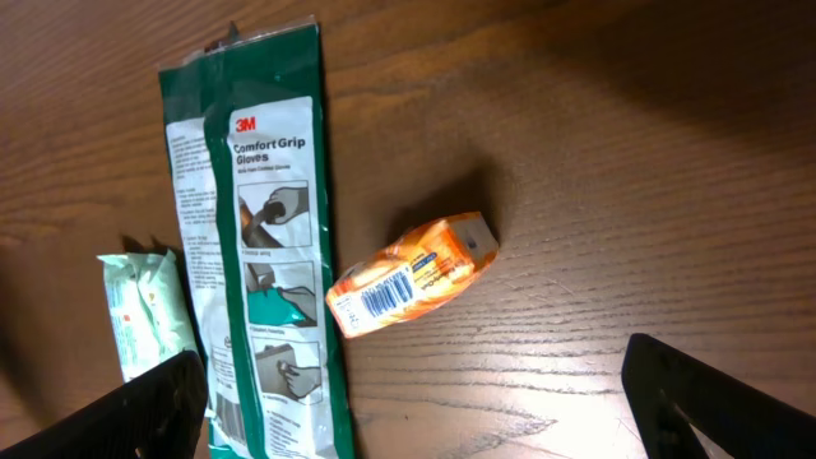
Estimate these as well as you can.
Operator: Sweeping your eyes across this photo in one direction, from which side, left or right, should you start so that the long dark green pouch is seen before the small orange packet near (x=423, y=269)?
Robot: left
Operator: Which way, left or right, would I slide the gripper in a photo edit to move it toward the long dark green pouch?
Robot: left
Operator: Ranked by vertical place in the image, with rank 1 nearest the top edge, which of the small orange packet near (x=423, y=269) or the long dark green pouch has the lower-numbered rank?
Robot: the long dark green pouch
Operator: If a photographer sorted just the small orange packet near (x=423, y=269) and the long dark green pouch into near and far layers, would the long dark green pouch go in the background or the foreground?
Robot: the background
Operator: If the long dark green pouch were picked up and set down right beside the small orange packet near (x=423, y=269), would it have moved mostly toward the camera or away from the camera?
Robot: toward the camera
